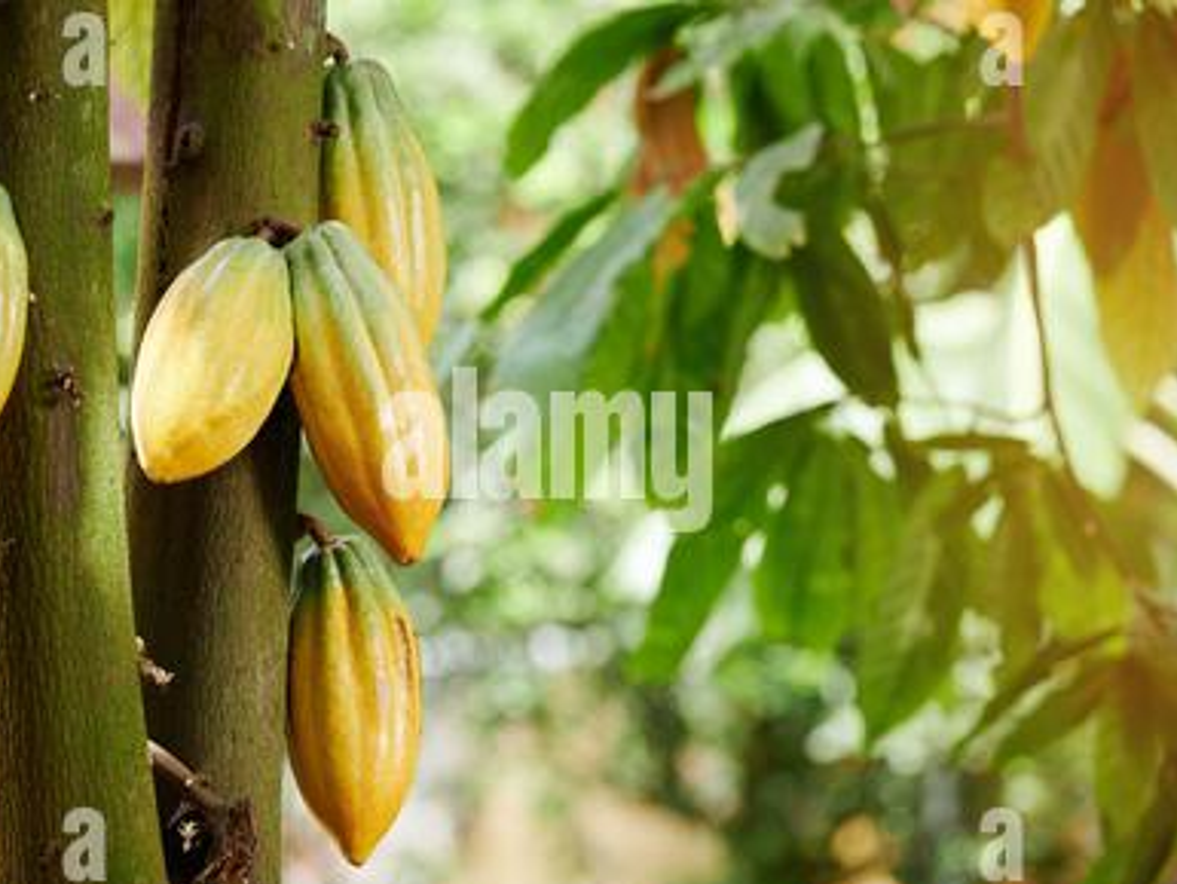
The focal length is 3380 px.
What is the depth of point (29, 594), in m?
1.46
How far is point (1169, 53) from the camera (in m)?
2.19
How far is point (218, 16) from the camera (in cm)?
153.3
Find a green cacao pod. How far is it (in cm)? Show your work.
Position in the image: (368, 393)
Edges: (322, 224), (414, 561)
Size in the image = sqrt((414 - 322)^2 + (561 - 224)^2) = 349 px
Physical size ≈ 15.4 cm
Distance = focal length * physical size / size in the image = 3380 * 15.4 / 349 = 149.1 cm
